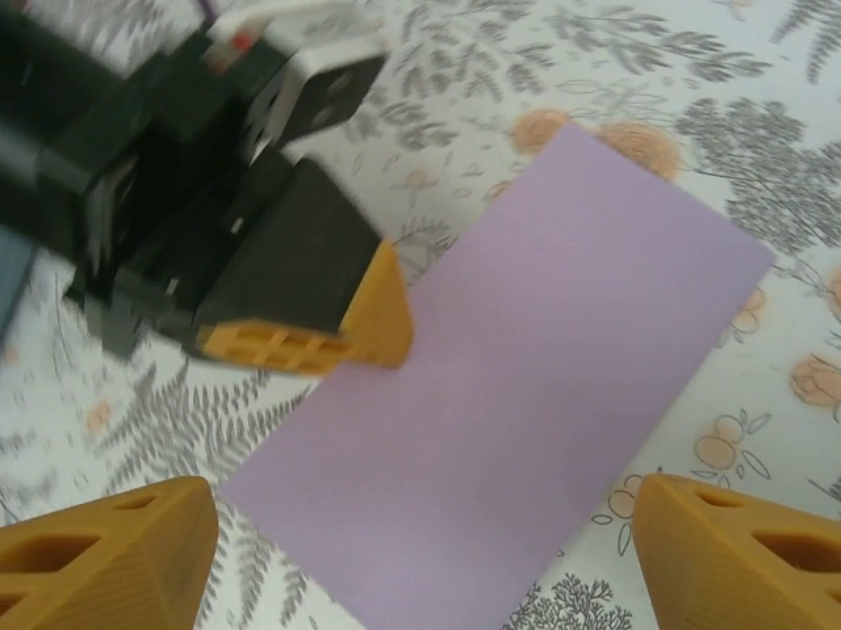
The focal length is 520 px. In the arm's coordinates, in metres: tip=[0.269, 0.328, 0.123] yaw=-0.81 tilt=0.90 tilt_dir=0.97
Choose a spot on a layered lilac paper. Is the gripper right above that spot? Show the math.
Layered lilac paper: at (425, 486)
Going straight down, the gripper lands at: (498, 521)
Gap right in the image ≈ -0.025 m
Gap up in the image ≈ 0.013 m
Image right, in the arm's axes = (cos(yaw), sin(yaw)) = (cos(-0.81), sin(-0.81)) = (0.689, -0.724)
Image up, in the arm's axes = (-sin(yaw), cos(yaw)) = (0.724, 0.689)
Move = gap right * image right + gap up * image up = -0.025 * (0.689, -0.724) + 0.013 * (0.724, 0.689) = (-0.008, 0.027) m
Goal = tip + move = (0.269, 0.328) + (-0.008, 0.027) = (0.261, 0.355) m
Distance to move = sqrt((-0.008)^2 + 0.027^2) = 0.028 m
Lined up (within 0.02 m)? 0.028 >= 0.02, so no
